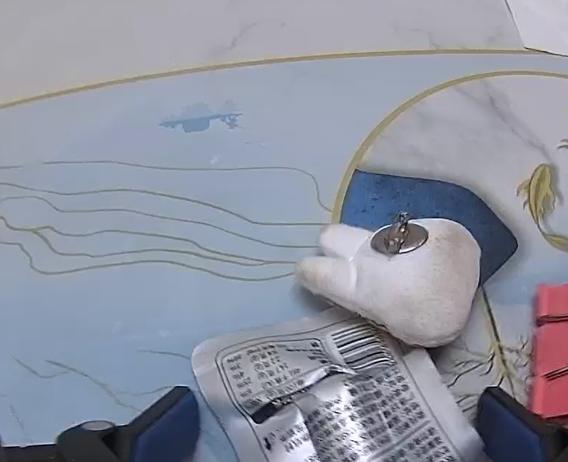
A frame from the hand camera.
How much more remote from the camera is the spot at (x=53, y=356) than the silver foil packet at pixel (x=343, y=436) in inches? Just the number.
1.3
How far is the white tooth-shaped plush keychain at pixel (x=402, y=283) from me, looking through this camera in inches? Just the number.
6.1
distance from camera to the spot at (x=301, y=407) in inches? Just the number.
5.9
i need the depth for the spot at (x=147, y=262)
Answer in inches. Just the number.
7.8
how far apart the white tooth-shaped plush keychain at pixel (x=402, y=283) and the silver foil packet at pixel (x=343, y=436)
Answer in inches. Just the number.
1.8
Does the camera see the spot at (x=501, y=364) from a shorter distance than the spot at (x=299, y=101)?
yes
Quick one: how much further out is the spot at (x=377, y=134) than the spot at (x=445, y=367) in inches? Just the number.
2.7
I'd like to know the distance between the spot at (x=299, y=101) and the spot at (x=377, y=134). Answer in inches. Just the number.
1.6
